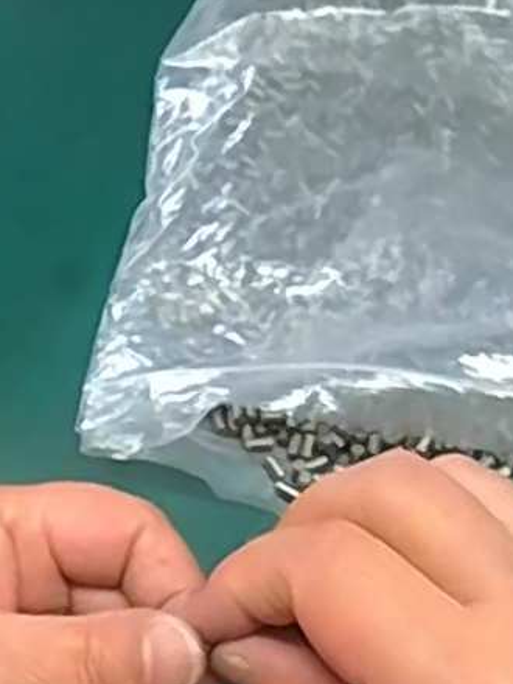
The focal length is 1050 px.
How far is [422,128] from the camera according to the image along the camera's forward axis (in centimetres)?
38.9

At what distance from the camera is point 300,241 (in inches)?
13.71

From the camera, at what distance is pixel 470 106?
396 mm

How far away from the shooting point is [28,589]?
0.230m

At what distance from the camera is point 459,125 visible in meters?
0.393

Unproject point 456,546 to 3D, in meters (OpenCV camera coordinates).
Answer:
(0.037, 0.038, 0.193)

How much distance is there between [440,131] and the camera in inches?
15.32

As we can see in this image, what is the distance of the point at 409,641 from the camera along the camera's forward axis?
0.601ft

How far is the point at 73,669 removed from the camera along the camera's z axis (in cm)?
20.8

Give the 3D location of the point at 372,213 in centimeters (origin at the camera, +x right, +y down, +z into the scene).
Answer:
(3.8, -4.1, 35.5)

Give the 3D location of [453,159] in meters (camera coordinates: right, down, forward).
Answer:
(0.069, -0.063, 0.379)

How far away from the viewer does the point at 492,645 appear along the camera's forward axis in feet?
0.594

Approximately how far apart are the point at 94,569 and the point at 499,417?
0.142 m

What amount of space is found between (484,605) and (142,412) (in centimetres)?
12.8
